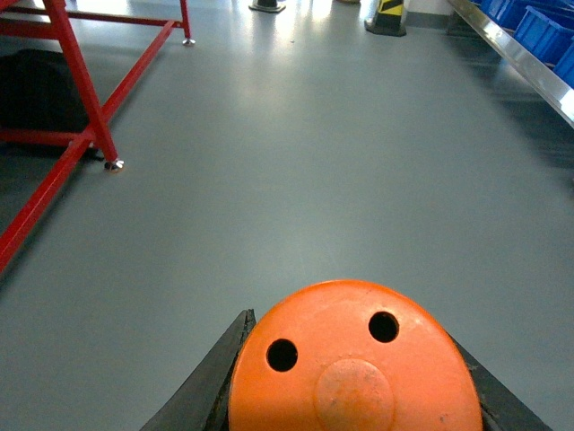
* **closer one (the orange cap at (350, 351), the point at (77, 171)):** orange cap at (350, 351)
* **range the point at (198, 379) to the orange cap at (350, 351) (mm):** 30
* **deeper of the point at (198, 379) and the point at (78, 57):** point at (78, 57)
* **distant one of the point at (543, 69), the point at (332, 329):** point at (543, 69)
* **depth reading for the point at (496, 21) (mm):** 2263
